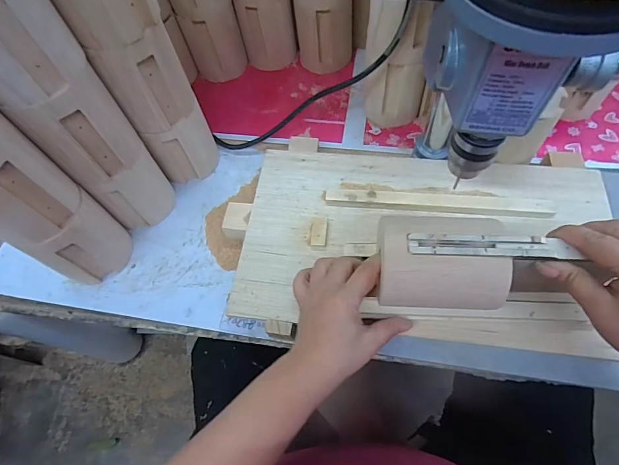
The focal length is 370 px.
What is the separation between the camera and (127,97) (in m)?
0.36

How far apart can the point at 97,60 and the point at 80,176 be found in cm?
10.9

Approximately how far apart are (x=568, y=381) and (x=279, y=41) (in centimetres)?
54.9

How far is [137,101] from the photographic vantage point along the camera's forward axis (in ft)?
1.21

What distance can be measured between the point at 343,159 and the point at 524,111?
0.26 m

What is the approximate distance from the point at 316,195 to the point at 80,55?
9.87 inches

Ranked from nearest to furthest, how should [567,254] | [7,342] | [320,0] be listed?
[567,254] < [320,0] < [7,342]

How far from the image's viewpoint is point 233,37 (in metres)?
0.54

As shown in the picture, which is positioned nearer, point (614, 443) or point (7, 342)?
point (614, 443)

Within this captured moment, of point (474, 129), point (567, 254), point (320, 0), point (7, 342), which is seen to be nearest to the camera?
point (474, 129)

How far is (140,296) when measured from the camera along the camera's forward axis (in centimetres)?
42.0

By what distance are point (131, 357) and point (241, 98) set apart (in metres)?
0.85

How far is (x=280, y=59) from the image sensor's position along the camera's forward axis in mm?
568

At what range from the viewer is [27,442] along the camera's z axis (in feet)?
3.30

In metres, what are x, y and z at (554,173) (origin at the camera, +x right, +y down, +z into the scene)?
(0.279, -0.067, 0.413)

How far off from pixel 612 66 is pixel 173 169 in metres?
0.43

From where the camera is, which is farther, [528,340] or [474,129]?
[528,340]

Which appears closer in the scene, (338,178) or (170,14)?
(338,178)

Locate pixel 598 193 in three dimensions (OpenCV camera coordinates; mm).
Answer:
(315, -42, 394)

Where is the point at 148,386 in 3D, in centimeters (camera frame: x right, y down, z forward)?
(-44.5, 42.9, 104.3)

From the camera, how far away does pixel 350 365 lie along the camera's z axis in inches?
11.91

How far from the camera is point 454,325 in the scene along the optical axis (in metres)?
0.35

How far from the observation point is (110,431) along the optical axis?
982 mm
